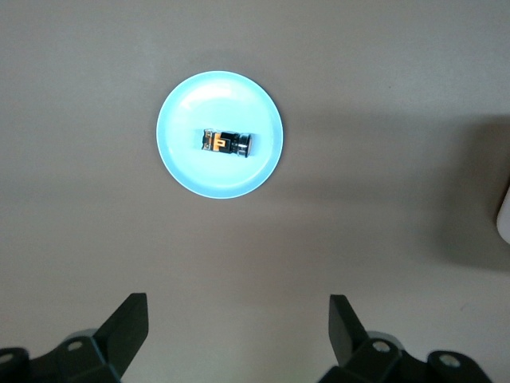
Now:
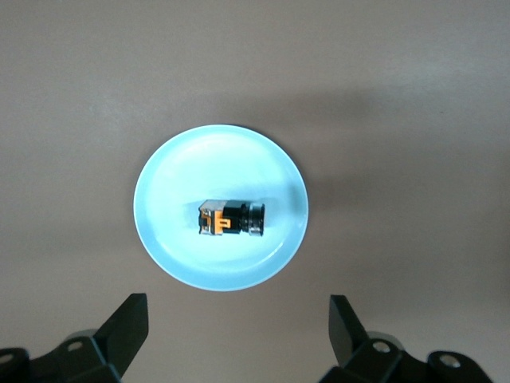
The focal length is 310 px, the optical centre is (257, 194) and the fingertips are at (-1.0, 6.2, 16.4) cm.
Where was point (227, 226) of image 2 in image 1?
[222, 145]
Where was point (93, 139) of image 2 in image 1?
[134, 71]
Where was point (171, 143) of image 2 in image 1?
[190, 80]
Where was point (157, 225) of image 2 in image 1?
[171, 142]
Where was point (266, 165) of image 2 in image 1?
[257, 107]
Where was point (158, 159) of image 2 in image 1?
[179, 92]
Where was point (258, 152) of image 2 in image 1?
[252, 97]
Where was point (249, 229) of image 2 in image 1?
[238, 151]
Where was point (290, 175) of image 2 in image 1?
[273, 117]
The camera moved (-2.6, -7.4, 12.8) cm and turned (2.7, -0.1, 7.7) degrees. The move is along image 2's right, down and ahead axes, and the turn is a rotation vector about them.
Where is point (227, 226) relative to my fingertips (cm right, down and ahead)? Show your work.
Same point in image 1: (222, 145)
Lens distortion: small
With the camera's turn undone = (222, 145) rotated by (-2.7, 0.1, -7.7) degrees = (218, 165)
Disparity in y = 165 - 226 = -61 px
Pixels from centre = 165 - 194 = -29 px
Depth = (focal length * move down - pixels from centre * move ahead) / disparity = (310 * (-7.4) - (-29) * 12.8) / (-61) = (-2294 - (-371.2)) / (-61) = -1922.8 / (-61) = 31.5 cm
Right of the camera = (x - centre x) * depth / focal length = (227 - 257) * 31.5 / 310 = -3.0 cm
Down from the camera = (y - centre y) * depth / focal length = (226 - 194) * 31.5 / 310 = 3.3 cm
From the fingertips = (right, down, depth) - fingertips = (-3.0, 3.3, 31.5) - (-1.0, 6.2, 16.4) = (-2.0, -2.9, 15.1) cm
Between the fingers? no
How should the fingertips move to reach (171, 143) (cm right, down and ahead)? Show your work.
Same point in image 1: (190, 80)
Lens distortion: small
With the camera's turn undone = (190, 80) rotated by (-2.7, 0.1, -7.7) degrees = (178, 106)
Disparity in y = 106 - 143 = -37 px
Pixels from centre = 106 - 194 = -88 px
Depth = (focal length * move down - pixels from centre * move ahead) / disparity = (310 * (-7.4) - (-88) * 12.8) / (-37) = (-2294 - (-1126.4)) / (-37) = -1167.6 / (-37) = 31.6 cm
Right of the camera = (x - centre x) * depth / focal length = (171 - 257) * 31.6 / 310 = -8.8 cm
Down from the camera = (y - centre y) * depth / focal length = (143 - 194) * 31.6 / 310 = -5.2 cm
From the fingertips = (right, down, depth) - fingertips = (-8.8, -5.2, 31.6) - (-1.0, 6.2, 16.4) = (-7.8, -11.4, 15.2) cm
Between the fingers? no
